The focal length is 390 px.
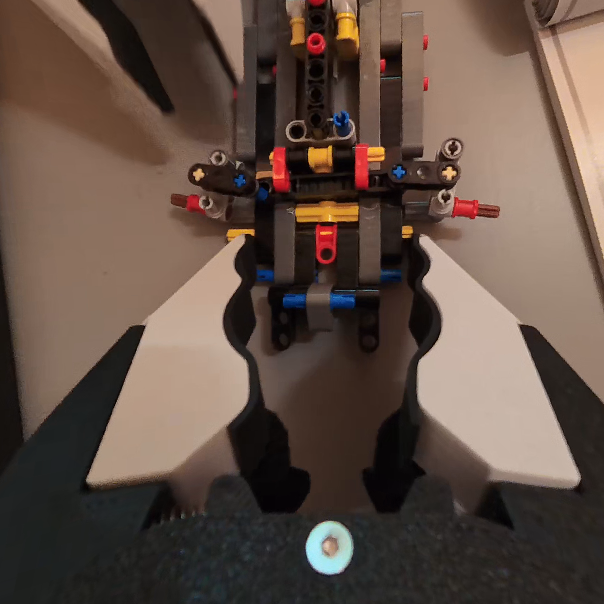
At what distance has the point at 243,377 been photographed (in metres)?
0.081

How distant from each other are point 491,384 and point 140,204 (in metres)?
0.150

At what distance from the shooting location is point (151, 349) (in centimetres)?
8.9

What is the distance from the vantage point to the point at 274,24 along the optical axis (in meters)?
0.141

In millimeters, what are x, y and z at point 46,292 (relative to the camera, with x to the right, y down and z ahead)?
(-105, -5, 174)

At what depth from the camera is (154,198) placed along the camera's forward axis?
0.165 metres

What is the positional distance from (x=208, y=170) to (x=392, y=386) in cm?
10.4

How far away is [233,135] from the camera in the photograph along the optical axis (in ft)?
0.519

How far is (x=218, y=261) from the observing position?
11.7cm

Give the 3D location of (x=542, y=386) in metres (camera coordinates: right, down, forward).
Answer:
(0.047, 0.016, 0.073)

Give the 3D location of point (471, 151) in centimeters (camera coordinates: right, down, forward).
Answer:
(6.7, -6.0, 14.4)

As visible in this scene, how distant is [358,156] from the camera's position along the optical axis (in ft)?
0.403

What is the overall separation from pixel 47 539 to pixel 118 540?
0.010 m

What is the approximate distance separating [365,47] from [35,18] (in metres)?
0.145

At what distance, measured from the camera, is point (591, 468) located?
0.060 metres

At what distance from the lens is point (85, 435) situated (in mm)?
73
